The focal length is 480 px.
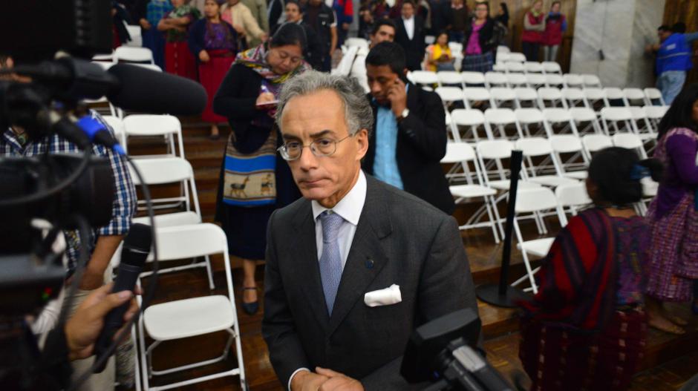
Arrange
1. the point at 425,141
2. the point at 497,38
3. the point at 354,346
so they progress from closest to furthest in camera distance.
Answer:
the point at 354,346
the point at 425,141
the point at 497,38

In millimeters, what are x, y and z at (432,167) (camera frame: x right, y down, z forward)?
(430, -145, 2490)

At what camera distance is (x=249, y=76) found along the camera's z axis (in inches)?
105

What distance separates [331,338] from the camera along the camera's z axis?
4.25 ft

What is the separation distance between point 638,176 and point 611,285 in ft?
1.51

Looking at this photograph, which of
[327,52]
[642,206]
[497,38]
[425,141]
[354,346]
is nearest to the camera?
[354,346]

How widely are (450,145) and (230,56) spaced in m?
2.44

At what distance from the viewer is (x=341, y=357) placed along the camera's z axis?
4.26ft

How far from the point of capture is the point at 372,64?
229 cm

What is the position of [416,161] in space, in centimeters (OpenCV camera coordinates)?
(35, -17, 246)

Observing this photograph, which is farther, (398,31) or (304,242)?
(398,31)

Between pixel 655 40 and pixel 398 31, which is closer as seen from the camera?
pixel 398 31

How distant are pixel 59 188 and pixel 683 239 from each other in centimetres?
358

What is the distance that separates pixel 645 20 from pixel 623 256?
29.6ft

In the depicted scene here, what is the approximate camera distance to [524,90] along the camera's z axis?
7199mm

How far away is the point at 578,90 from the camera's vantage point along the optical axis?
7.77 m

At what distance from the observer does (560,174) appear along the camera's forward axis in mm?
5098

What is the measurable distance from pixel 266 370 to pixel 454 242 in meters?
1.68

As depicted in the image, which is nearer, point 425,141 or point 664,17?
point 425,141

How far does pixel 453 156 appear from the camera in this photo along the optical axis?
14.8 ft

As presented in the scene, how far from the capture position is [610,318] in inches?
70.4

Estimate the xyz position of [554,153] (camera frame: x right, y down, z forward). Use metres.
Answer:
(2.17, -0.45, 5.12)

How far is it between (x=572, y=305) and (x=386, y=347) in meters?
0.90
